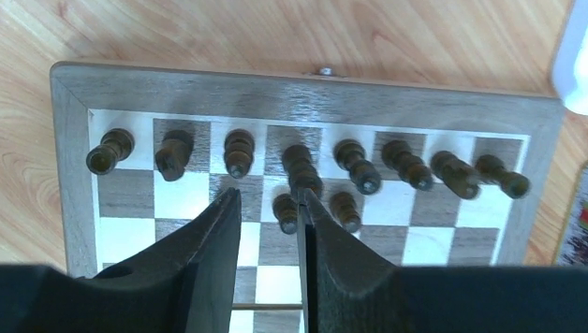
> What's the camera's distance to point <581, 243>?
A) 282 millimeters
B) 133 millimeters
A
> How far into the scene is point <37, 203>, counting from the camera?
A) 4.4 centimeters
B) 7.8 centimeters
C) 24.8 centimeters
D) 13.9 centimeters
C
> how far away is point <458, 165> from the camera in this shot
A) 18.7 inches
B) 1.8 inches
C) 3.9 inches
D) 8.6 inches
D
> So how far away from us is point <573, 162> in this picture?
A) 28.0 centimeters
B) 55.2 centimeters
A
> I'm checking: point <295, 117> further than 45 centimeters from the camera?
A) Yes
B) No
B
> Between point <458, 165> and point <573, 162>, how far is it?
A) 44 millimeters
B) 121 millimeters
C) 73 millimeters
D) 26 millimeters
B
